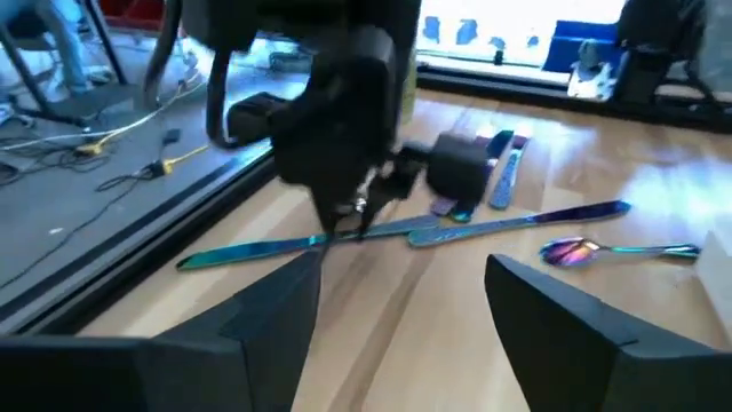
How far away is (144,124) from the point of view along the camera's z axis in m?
2.311

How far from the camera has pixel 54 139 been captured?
213.5 cm

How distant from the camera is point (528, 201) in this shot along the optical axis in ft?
1.224

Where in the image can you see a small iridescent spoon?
(572, 248)

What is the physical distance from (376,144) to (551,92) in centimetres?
47.7

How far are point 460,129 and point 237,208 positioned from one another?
1.009 feet

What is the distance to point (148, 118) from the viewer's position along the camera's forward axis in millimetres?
2378

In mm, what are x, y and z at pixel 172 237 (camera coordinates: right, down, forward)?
(-171, 24, 319)

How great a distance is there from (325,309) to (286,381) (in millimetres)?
202

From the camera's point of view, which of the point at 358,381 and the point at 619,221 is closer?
the point at 358,381

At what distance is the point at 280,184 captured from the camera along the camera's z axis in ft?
1.349

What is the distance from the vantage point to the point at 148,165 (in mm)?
1891

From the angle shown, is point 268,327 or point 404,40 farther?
point 404,40

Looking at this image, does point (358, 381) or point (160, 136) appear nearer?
point (358, 381)

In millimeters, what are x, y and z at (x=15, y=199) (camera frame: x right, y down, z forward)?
(-1625, -45, 1683)

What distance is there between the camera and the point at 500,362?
0.789 ft

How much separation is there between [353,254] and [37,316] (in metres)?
0.230

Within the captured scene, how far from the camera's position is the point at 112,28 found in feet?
10.205
